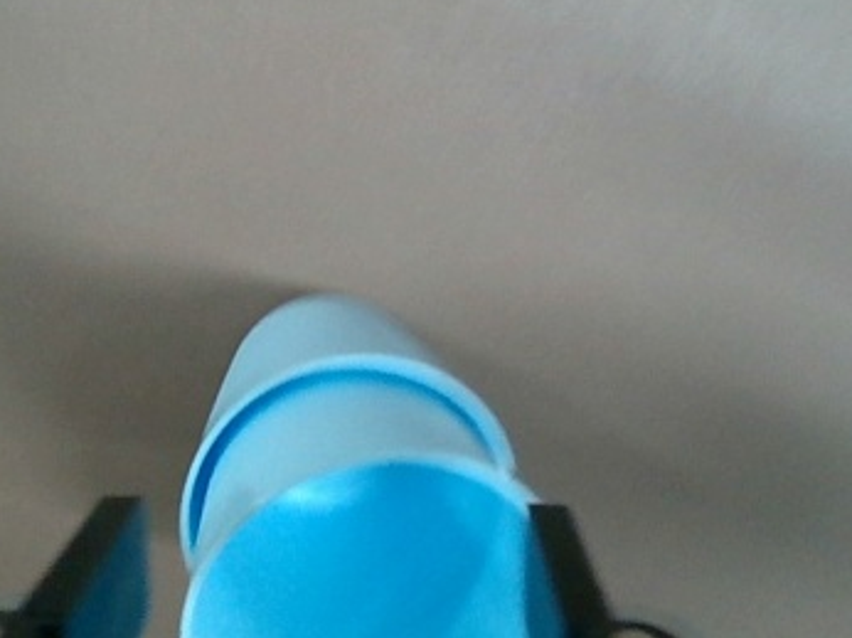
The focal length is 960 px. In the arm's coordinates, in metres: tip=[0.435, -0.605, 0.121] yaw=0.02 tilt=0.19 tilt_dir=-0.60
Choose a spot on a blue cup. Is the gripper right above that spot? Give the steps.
Blue cup: at (355, 503)
Spot straight below the gripper: (294, 345)
Offset right in the image ≈ 0.011 m
Offset up in the image ≈ -0.026 m
Image right, in the arm's axes = (cos(yaw), sin(yaw)) = (cos(0.02), sin(0.02)) = (1.000, 0.020)
Image up, in the arm's axes = (-sin(yaw), cos(yaw)) = (-0.020, 1.000)
Move = offset right * image right + offset up * image up = 0.011 * (1.000, 0.020) + (-0.026) * (-0.020, 1.000) = (0.012, -0.026) m
Target = tip + move = (0.435, -0.605) + (0.012, -0.026) = (0.447, -0.631) m
Distance to move = sqrt(0.012^2 + (-0.026)^2) = 0.029 m
Lined up (within 0.02 m)? 0.029 >= 0.02, so no
